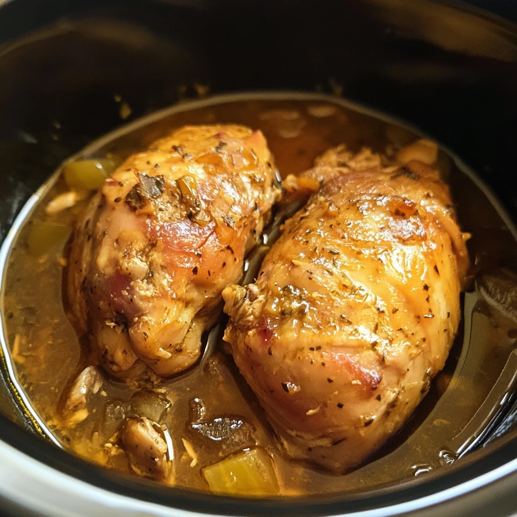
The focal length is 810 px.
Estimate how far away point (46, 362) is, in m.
0.355
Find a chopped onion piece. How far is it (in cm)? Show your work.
Location: (243, 474)
Edges: (203, 476), (275, 473)
Span in the image = sqrt((275 - 203)**2 + (476 - 473)**2) = 72 px
True span ~ 2.8 cm
Depth = focal length * true span / span in the image = 810 * 2.8 / 72 = 31.5 cm
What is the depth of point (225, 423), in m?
0.335
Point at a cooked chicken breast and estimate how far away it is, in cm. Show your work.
Location: (352, 303)
Edges: (303, 458), (406, 148)
Span in the image = sqrt((406 - 303)**2 + (458 - 148)**2) = 327 px
True span ~ 13.0 cm
Depth = focal length * true span / span in the image = 810 * 13.0 / 327 = 32.2 cm
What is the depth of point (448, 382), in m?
0.345
